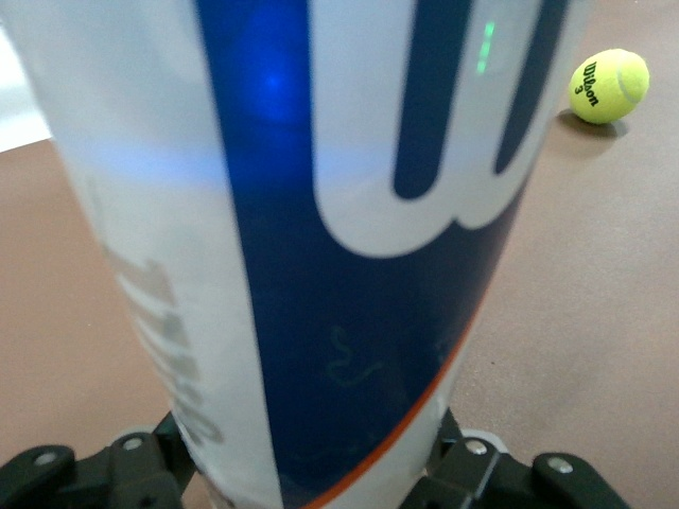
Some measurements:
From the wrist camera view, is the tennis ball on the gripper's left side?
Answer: no
